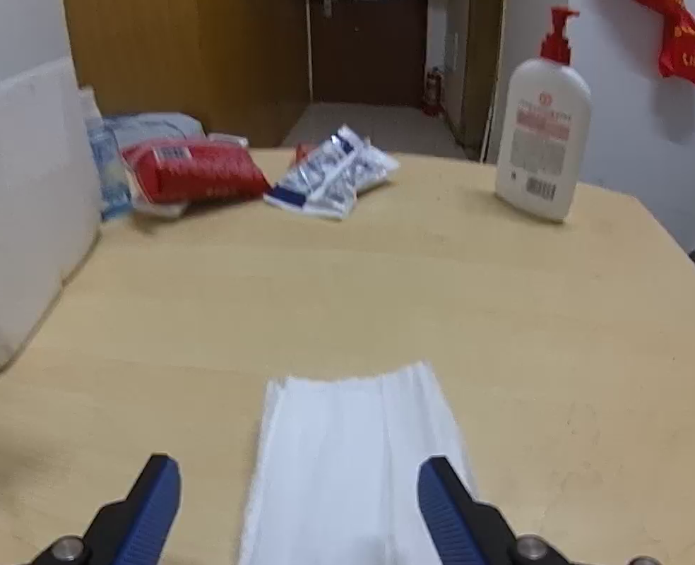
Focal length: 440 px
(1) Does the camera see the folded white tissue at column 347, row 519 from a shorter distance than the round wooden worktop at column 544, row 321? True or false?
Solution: True
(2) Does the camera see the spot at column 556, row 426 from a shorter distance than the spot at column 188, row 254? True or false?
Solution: True
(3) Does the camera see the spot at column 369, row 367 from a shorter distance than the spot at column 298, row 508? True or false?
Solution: False
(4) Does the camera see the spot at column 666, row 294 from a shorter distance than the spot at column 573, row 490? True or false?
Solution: False
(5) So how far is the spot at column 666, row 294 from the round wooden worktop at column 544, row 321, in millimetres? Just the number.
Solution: 159
